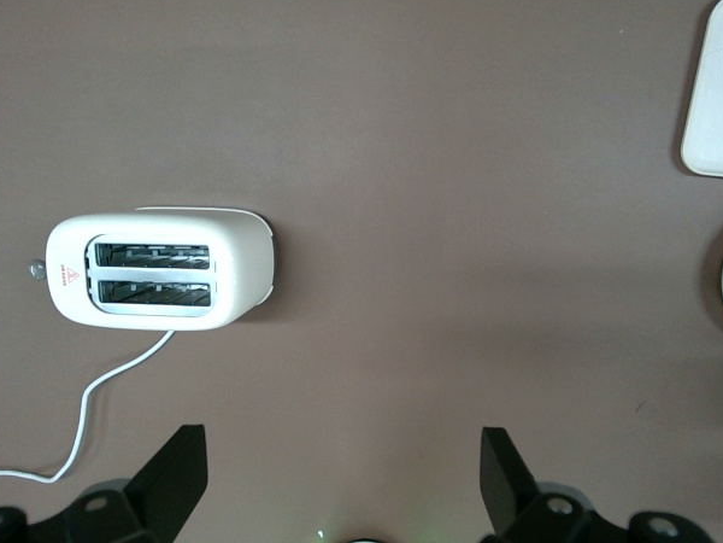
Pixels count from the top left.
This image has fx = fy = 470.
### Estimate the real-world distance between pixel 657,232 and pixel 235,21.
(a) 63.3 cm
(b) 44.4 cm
a

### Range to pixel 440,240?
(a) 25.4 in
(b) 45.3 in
a

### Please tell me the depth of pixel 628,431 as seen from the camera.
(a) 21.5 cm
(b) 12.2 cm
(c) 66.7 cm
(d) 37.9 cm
c

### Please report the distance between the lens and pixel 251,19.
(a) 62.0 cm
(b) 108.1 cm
a

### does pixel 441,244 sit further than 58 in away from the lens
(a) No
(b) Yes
a

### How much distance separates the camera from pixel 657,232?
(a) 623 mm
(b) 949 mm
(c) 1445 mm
a

